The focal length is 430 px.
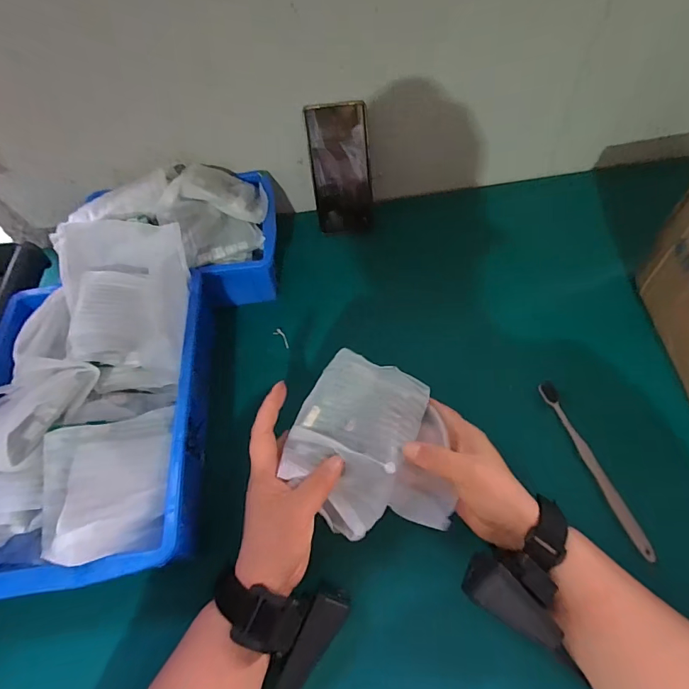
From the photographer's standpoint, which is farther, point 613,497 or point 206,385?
point 206,385

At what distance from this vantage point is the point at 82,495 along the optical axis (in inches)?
12.80

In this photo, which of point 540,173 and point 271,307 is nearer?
point 271,307

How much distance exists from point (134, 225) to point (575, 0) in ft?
1.76

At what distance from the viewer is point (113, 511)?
33.1cm

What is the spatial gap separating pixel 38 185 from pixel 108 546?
1.556 feet

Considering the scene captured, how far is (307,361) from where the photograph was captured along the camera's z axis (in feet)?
1.58

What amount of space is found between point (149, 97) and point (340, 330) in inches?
16.89

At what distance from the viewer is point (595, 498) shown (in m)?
0.39

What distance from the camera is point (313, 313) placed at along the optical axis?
52.0 cm

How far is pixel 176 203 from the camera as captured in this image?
0.49m

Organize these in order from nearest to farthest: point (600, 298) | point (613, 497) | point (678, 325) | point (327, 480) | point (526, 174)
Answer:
point (327, 480) < point (613, 497) < point (678, 325) < point (600, 298) < point (526, 174)

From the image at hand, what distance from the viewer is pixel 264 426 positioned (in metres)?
0.35

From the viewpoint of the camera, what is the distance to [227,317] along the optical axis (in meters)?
0.54

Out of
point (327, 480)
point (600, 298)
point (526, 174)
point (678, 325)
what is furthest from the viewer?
point (526, 174)

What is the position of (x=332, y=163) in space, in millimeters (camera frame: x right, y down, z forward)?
(-15, -233, 537)

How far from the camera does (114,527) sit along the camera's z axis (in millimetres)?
327

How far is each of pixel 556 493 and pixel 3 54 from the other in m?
0.72

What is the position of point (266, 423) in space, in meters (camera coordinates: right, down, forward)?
(-0.062, 0.063, 0.350)

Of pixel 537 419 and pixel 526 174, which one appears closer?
pixel 537 419

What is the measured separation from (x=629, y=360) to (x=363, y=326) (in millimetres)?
295

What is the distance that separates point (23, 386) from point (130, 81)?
17.05 inches

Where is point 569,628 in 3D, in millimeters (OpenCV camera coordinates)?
(159, 198, 301)
